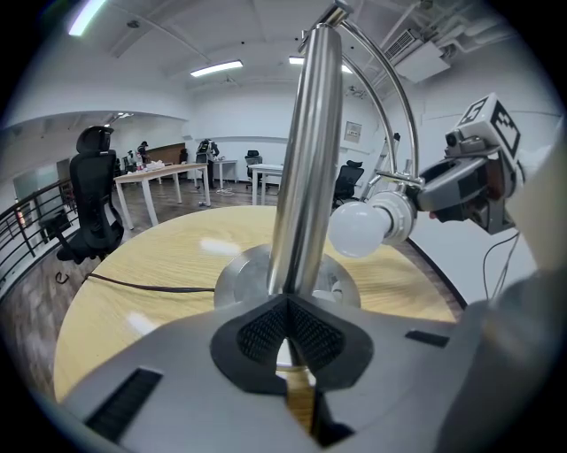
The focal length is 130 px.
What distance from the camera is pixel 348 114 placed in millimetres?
2794

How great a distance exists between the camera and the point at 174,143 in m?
3.587

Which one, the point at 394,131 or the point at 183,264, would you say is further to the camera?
the point at 394,131

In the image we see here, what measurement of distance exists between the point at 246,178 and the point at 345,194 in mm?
2988

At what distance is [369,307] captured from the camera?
0.464 ft

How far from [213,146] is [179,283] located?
3875mm

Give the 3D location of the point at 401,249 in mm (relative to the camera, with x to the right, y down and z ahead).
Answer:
(1781, 342, 1660)

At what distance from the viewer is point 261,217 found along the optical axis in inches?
13.62

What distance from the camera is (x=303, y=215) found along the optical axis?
0.088 meters

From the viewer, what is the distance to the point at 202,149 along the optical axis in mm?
2702

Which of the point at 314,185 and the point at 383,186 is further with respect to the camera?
the point at 383,186

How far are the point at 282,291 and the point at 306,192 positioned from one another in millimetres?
95

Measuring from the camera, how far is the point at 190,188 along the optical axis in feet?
10.437

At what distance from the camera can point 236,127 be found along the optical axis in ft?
10.754

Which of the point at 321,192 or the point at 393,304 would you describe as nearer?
the point at 321,192

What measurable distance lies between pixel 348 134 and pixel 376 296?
422.9 centimetres

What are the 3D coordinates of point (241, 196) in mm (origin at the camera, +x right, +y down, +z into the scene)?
(-969, -664, 2841)
